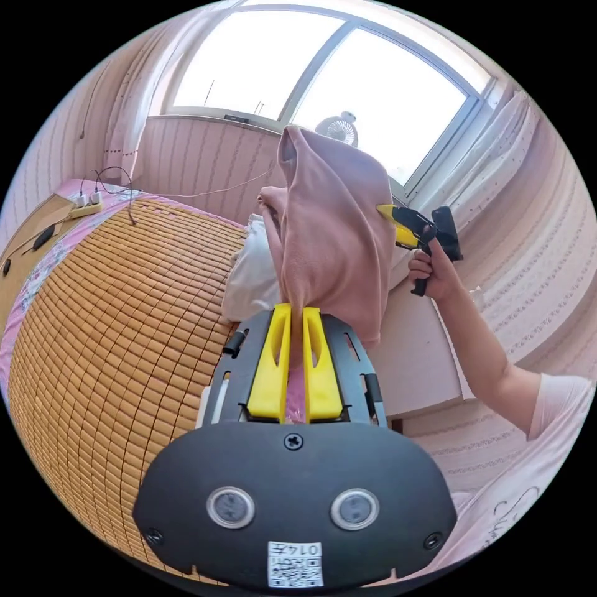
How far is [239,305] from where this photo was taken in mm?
341

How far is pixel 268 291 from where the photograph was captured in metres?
0.345

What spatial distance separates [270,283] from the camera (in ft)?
1.129
